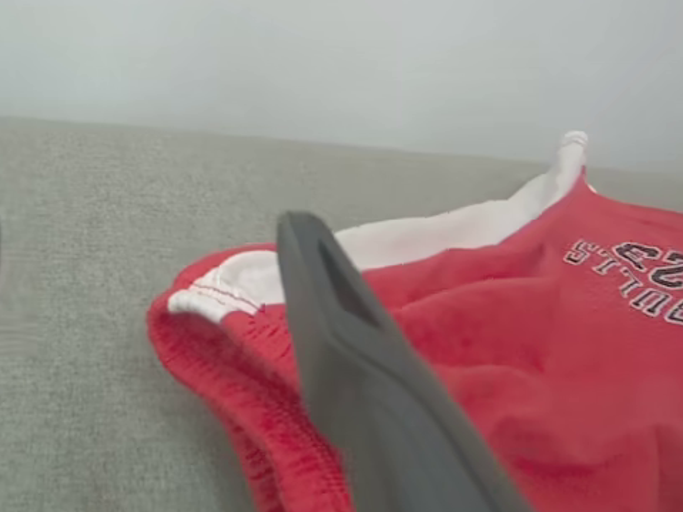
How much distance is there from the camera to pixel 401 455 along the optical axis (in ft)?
0.251

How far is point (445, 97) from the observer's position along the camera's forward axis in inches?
25.80

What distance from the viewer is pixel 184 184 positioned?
0.344 m

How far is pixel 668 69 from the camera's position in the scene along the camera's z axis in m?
0.720

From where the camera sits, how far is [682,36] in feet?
2.304

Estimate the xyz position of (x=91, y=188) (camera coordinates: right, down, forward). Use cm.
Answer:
(-11.7, -3.2, 31.5)

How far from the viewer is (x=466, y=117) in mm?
674

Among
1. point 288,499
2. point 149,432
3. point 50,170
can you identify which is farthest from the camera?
point 50,170

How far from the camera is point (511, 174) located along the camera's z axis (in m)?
0.497

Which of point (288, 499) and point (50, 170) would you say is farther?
point (50, 170)

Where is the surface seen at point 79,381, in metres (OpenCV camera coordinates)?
(-0.085, 0.043, 0.218)

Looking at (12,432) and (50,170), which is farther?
(50,170)

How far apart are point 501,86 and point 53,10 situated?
0.396 meters

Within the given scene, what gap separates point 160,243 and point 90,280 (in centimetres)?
4.3

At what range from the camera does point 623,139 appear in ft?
2.463

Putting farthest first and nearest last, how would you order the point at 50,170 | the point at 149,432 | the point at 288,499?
the point at 50,170 > the point at 149,432 > the point at 288,499

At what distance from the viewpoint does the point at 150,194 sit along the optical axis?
12.83 inches

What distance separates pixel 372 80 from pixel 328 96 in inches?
1.56

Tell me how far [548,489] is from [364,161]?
0.898 feet

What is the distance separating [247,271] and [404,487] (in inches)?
5.86

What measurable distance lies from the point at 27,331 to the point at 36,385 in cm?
2.5

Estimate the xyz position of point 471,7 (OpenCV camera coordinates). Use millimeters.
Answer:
(103, -205, 611)
